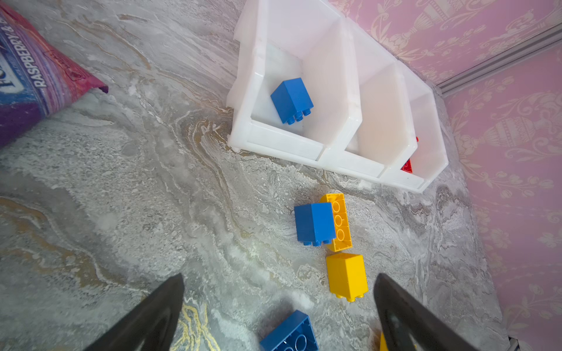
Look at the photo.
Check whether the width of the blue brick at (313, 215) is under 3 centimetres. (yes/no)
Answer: no
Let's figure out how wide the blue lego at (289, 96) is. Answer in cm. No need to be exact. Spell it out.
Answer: four centimetres
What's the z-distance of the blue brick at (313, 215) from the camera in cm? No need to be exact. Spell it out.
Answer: twenty-one centimetres
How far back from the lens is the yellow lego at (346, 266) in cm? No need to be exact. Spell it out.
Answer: twenty-two centimetres
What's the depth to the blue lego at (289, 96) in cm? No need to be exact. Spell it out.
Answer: twenty-three centimetres
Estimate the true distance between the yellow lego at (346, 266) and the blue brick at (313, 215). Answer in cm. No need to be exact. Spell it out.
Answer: seven centimetres
